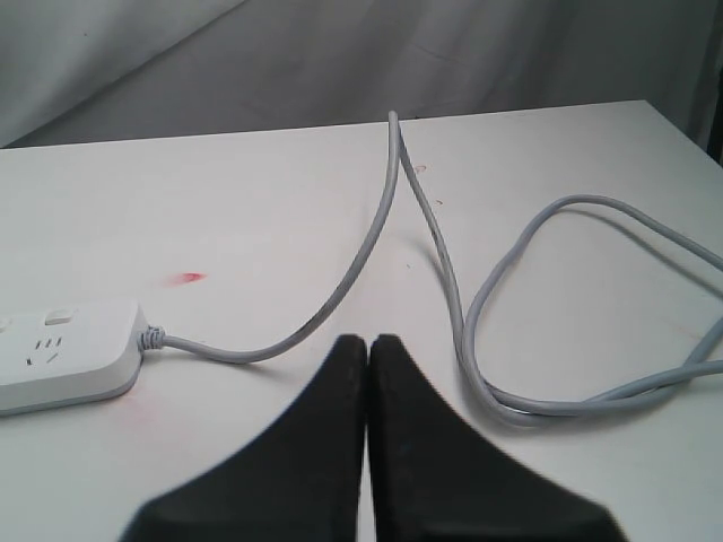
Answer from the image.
**Work out how far left or right the power strip at (69, 355) is from the claw. (Unit: millimeters)**
Left by 175 mm.

**How far left or right should I steer the arm to line up with the switch at (59, 316)? (Unit: millimeters)**
Left by 197 mm.

**how far forward must the claw go to be level with the power strip at (69, 355)
(Unit: millimeters)**
~197 mm.

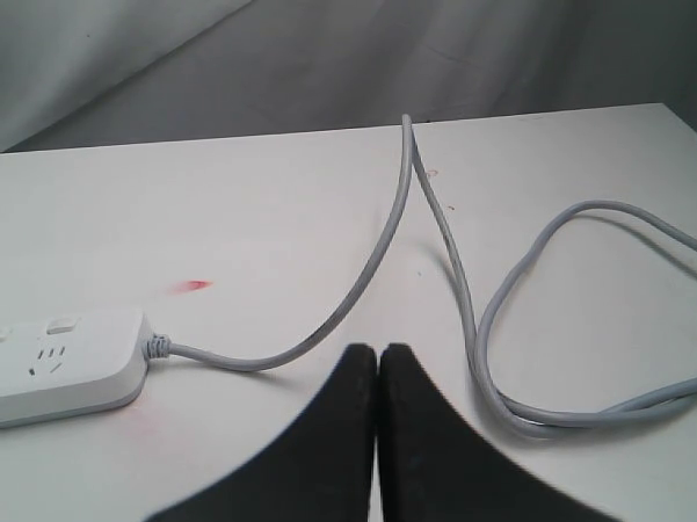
**Work out how far left or right the switch at (60, 325) is from the claw. (Unit: millimeters)**
Left by 197 mm.

**How far left or right should I steer the arm to line up with the power strip at (71, 364)? (Unit: millimeters)**
Left by 175 mm.

**how far forward must the claw go to be level with the switch at (60, 325)
(Unit: millimeters)**
~232 mm.

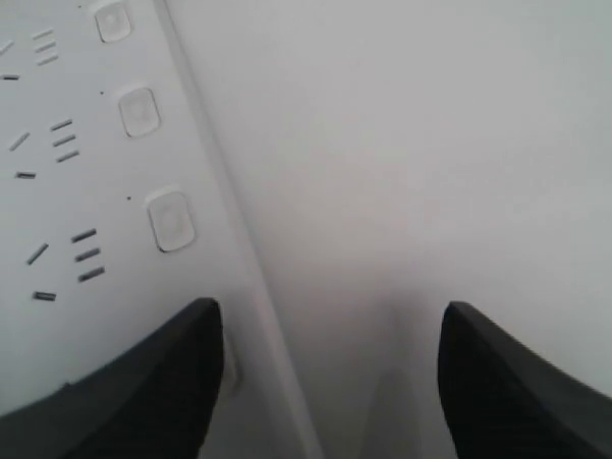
**Work out how far left or right the switch at (168, 211) is from the claw. (Unit: millimeters)**
Left by 45 mm.

**how far forward must the claw go to be level with the switch at (168, 211)
(Unit: millimeters)**
~35 mm.

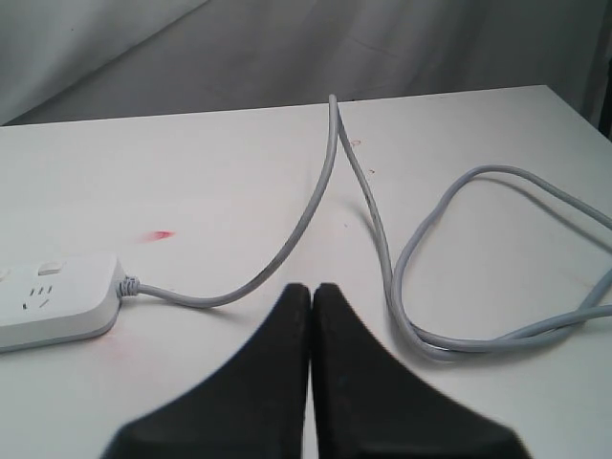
**Work out how far left or right the power strip at (58, 300) is from the claw. (Unit: millimeters)**
Left by 175 mm.

**how far forward must the claw go to be level with the power strip at (58, 300)
(Unit: millimeters)**
~197 mm.

